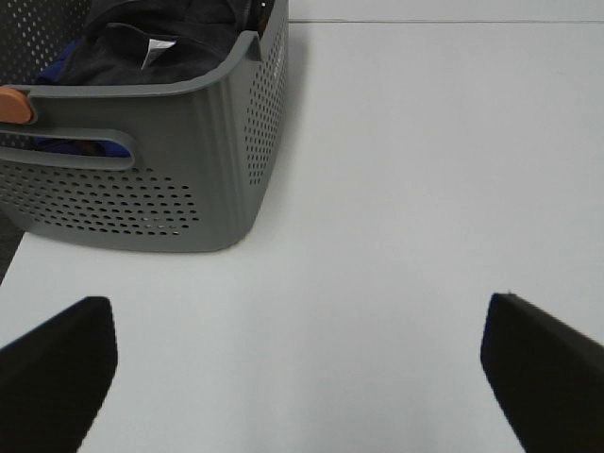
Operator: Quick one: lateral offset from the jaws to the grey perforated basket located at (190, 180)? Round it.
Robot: 3 inches left
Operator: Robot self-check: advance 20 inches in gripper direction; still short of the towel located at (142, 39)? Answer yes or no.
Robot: no
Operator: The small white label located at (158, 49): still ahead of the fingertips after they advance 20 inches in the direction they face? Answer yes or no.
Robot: no
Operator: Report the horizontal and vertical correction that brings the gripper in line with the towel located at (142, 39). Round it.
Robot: 6 inches left; 2 inches up
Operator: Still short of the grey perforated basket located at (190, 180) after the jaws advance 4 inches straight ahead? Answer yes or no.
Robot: yes
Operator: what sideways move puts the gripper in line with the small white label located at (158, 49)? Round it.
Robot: 5 inches left
